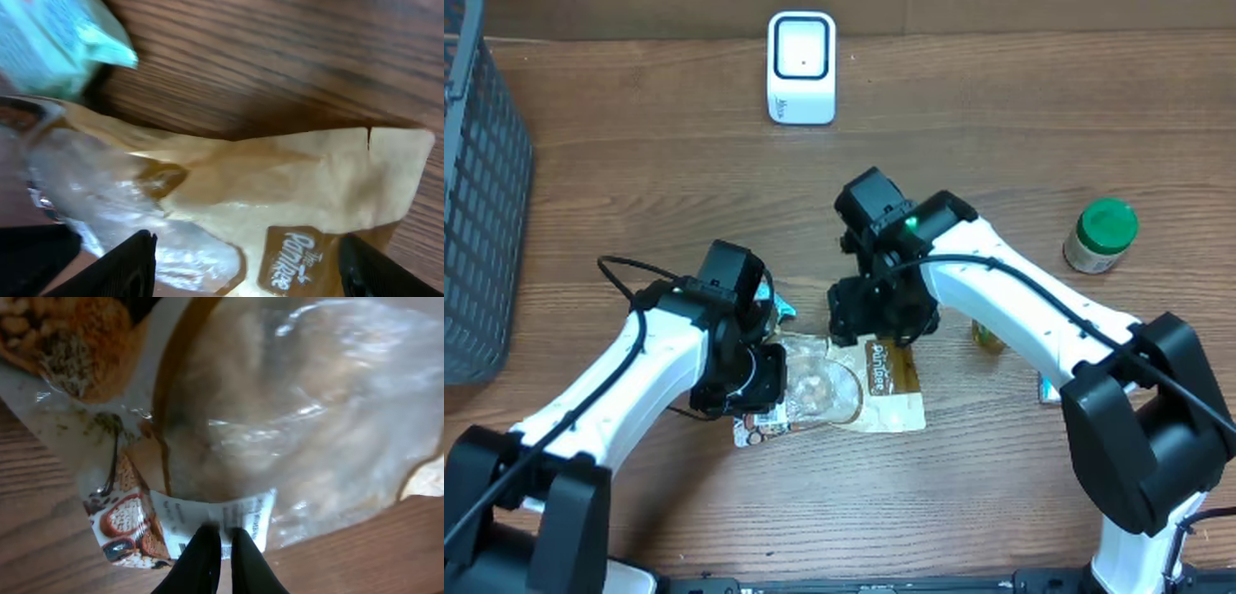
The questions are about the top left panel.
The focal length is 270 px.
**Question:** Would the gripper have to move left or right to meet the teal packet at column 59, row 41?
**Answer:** left

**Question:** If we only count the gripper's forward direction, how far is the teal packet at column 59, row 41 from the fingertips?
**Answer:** ~6.3 cm

